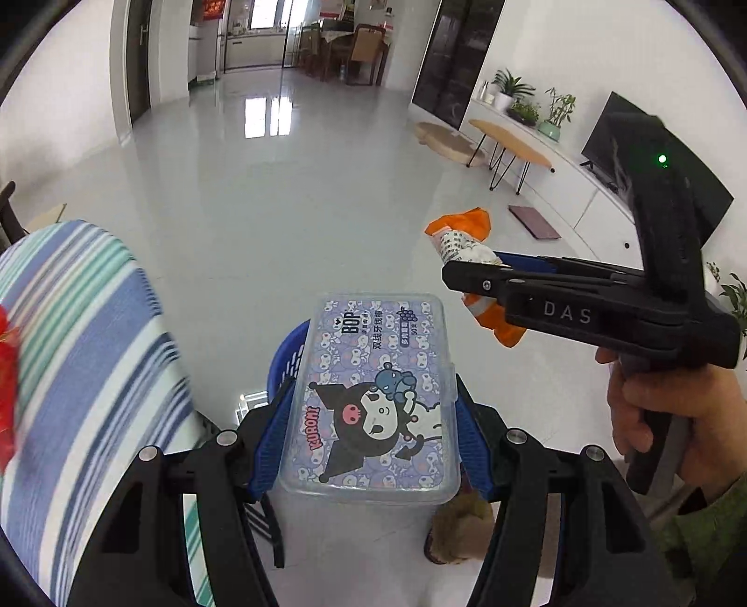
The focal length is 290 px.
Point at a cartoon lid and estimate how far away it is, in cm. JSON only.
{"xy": [372, 427], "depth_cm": 8.9}
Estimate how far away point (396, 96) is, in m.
2.60
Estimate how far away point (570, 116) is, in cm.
117.1
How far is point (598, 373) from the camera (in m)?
0.80
